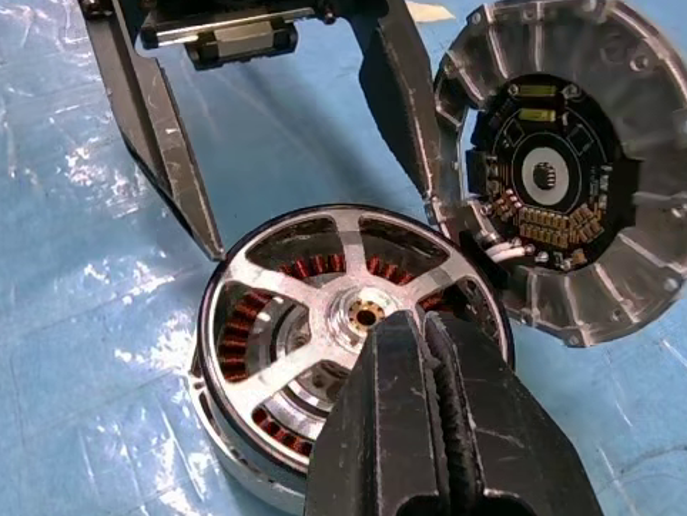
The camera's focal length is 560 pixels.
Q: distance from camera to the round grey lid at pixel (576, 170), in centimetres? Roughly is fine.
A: 14 centimetres.
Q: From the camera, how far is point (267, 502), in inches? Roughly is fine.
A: 6 inches.
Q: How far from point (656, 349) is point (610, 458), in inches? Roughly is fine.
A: 2 inches.
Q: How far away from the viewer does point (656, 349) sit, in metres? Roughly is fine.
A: 0.21 metres.
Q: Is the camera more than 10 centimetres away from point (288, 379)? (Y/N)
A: Y.
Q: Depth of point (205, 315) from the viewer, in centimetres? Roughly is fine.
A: 16 centimetres.
